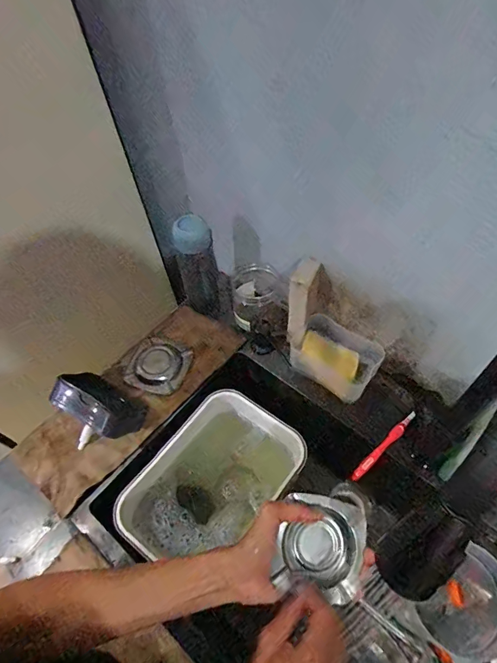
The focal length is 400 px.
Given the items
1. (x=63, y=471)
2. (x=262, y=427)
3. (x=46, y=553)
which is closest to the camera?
(x=46, y=553)

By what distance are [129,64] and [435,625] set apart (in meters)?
0.899

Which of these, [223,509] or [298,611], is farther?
[223,509]

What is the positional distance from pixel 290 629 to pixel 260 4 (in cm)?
65.7

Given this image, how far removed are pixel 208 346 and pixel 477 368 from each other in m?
0.446

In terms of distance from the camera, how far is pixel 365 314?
0.654 meters

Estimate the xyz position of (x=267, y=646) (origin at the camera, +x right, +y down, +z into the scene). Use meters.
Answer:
(0.020, 0.319, 0.403)

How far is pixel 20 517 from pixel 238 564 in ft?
1.238

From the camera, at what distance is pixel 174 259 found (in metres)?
0.705

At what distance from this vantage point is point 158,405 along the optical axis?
68.3 cm

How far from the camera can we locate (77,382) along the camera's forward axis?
2.152 ft

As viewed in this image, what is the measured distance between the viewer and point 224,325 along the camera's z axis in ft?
2.457

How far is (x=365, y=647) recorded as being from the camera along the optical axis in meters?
0.653

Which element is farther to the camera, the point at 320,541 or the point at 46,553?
the point at 46,553

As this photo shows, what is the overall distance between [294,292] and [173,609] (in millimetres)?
436

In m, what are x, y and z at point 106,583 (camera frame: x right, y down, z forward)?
(-0.152, 0.268, 0.423)

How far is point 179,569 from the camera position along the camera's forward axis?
43.4 cm

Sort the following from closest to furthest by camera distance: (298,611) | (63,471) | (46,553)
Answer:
(298,611) → (46,553) → (63,471)

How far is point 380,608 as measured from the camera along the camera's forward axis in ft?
2.203

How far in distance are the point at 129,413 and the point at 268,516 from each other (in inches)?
12.59

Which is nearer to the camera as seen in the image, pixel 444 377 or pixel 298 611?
pixel 298 611

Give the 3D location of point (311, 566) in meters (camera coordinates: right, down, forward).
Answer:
(0.073, 0.274, 0.464)

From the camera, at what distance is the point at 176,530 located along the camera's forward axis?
63.4 cm
